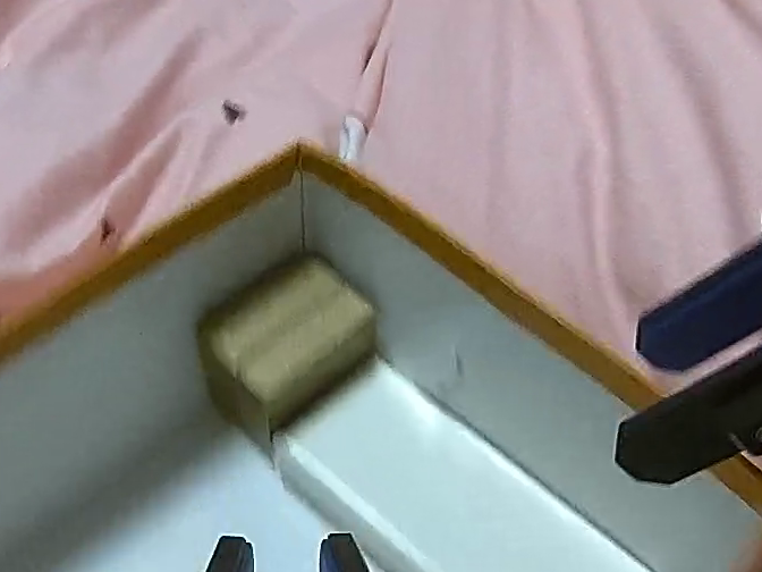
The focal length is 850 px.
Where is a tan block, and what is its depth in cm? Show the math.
Pixel: (285, 338)
Endpoints: (213, 396), (356, 290)
Size in the image = √((356 - 213)² + (396 - 290)²) = 178 px
Actual size ≈ 7.3 cm
Distance = focal length × actual size / size in the image = 850 × 7.3 / 178 = 34.9 cm
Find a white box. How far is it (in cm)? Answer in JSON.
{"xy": [464, 493], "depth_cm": 31.7}
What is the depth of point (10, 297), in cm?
40.9
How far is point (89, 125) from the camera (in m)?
0.452
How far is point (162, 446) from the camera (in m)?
0.364
